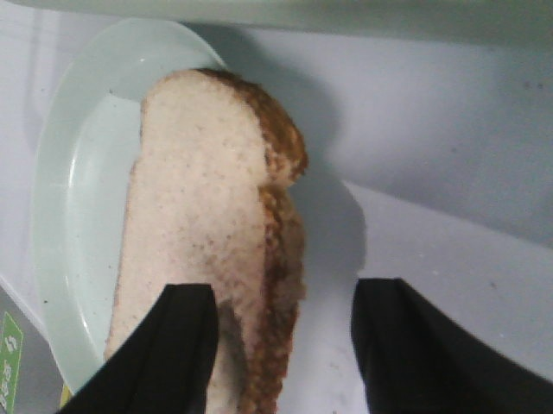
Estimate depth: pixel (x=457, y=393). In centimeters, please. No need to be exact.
Along the camera's viewing axis, pixel (x=457, y=393) is 7 centimeters out.
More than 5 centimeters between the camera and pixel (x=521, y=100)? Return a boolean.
true
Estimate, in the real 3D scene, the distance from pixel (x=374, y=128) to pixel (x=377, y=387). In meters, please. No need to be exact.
The distance separating pixel (x=374, y=128) and pixel (x=377, y=387) is roughly 0.08 meters.
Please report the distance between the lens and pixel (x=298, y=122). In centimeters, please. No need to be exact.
The z-distance from the camera to pixel (x=298, y=122) is 16 centimeters.
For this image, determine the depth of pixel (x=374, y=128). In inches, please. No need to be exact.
From where the picture was taken, pixel (x=374, y=128) is about 5 inches away.
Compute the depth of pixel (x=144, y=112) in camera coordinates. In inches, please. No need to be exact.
From the viewpoint of this photo, pixel (x=144, y=112) is 7 inches away.
